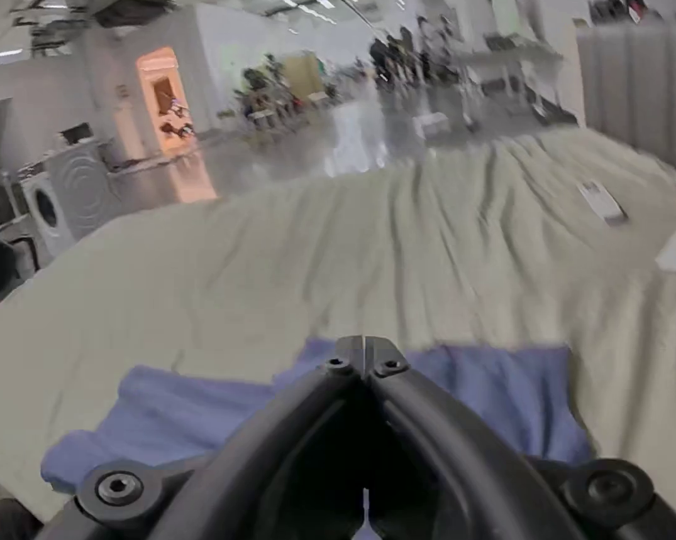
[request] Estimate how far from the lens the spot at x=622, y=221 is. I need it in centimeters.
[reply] 50.7 cm
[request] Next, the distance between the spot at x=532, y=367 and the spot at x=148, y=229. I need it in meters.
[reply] 1.197 m
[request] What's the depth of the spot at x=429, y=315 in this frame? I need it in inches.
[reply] 19.4 in
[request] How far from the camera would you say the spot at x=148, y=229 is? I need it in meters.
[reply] 1.137 m
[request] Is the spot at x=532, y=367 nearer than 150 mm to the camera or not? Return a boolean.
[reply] false
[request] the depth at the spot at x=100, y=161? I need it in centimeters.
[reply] 252.7 cm
